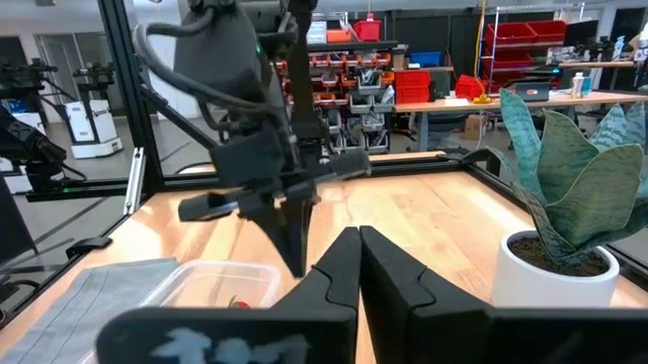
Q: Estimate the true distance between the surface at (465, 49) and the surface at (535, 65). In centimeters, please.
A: Approximately 77 centimeters.
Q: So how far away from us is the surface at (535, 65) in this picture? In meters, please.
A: I'd estimate 3.55 meters.
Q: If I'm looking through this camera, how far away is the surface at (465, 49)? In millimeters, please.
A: The camera is 3882 millimeters from the surface at (465, 49).
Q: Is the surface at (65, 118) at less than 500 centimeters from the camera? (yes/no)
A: yes
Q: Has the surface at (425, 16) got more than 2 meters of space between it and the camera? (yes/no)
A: yes
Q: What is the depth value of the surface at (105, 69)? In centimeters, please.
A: 345 centimeters from the camera.
